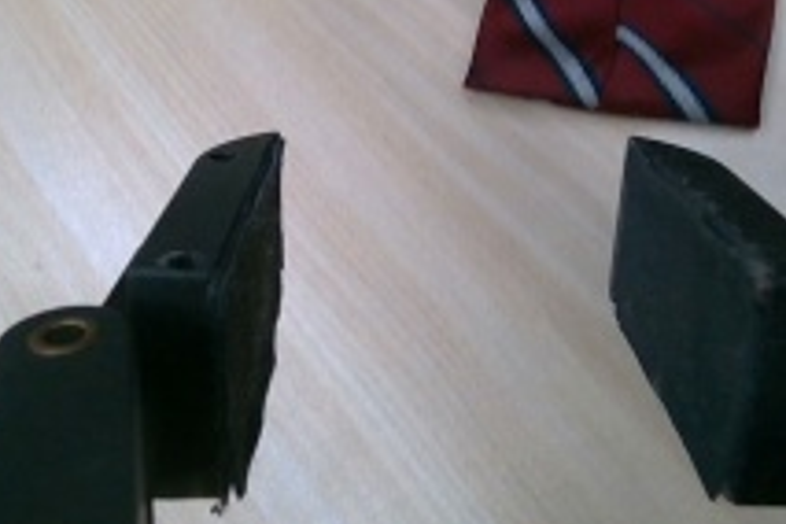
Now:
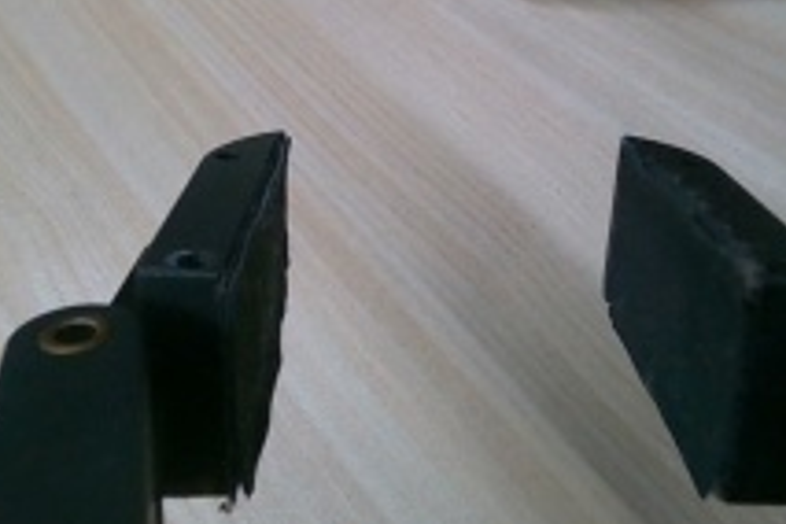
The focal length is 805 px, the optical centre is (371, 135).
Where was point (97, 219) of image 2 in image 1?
[61, 293]
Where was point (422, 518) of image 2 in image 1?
out of view
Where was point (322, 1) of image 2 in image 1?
[276, 85]
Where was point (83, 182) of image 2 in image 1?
[46, 253]
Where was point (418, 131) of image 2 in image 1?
[363, 234]
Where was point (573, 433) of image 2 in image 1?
out of view
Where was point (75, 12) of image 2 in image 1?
[31, 67]
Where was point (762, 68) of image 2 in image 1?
hidden
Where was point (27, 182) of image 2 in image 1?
out of view
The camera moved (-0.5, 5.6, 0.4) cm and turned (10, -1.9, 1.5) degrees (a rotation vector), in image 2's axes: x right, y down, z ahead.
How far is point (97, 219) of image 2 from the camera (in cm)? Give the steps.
In image 1: (61, 293)
Lens distortion: small
Without the rotation = (61, 293) rotated by (-10, 1.9, -1.5) degrees = (82, 451)
Parallax in y = 451 − 219 = 232 px
Pixels from centre = 451 − 135 = 316 px
Depth = (focal length × move down − pixels from centre × move ahead) ÷ parallax = (805 × 5.6 − 316 × 0.4) ÷ 232 = (4508 − 126.4) ÷ 232 = 4381.6 ÷ 232 = 18.9 cm
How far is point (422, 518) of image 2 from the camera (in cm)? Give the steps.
In image 1: out of view, so can't triangulate
Depth by eye ≈ 14.3 cm
